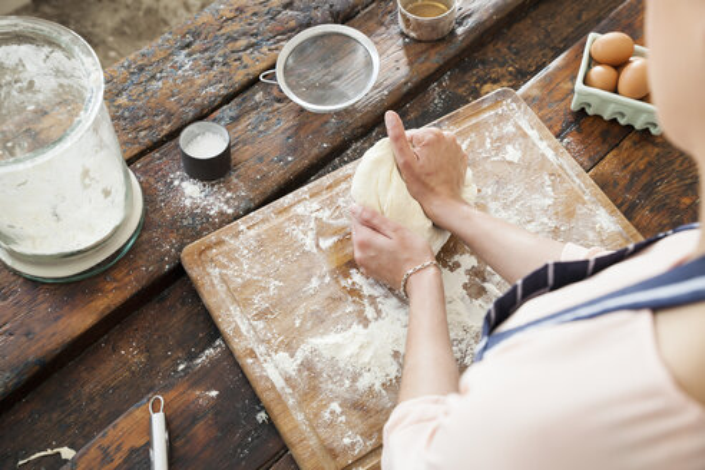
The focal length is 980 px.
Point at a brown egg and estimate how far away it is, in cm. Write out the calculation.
Pixel: (612, 49)
Endpoints: (591, 52), (632, 46)
Size in pixels = √((632 − 591)² + (52 − 46)²) = 41 px
Real size ≈ 5.9 cm
Distance from the camera = focal length × real size / size in pixels = 980 × 5.9 / 41 = 141.0 cm
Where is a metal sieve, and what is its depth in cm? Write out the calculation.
Pixel: (325, 68)
Endpoints: (260, 79), (379, 56)
Size in pixels = √((379 − 260)² + (79 − 56)²) = 121 px
Real size ≈ 17.6 cm
Distance from the camera = focal length × real size / size in pixels = 980 × 17.6 / 121 = 142.5 cm
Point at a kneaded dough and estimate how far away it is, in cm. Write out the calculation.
Pixel: (396, 194)
Endpoints: (358, 165), (449, 234)
Size in pixels = √((449 − 358)² + (234 − 165)²) = 114 px
Real size ≈ 15.1 cm
Distance from the camera = focal length × real size / size in pixels = 980 × 15.1 / 114 = 129.8 cm
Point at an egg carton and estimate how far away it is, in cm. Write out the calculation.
Pixel: (611, 99)
Endpoints: (579, 70), (659, 133)
Size in pixels = √((659 − 579)² + (133 − 70)²) = 102 px
Real size ≈ 14.4 cm
Distance from the camera = focal length × real size / size in pixels = 980 × 14.4 / 102 = 138.4 cm
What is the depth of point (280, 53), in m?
1.412
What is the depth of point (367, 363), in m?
1.251
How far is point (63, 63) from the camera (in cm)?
117.4
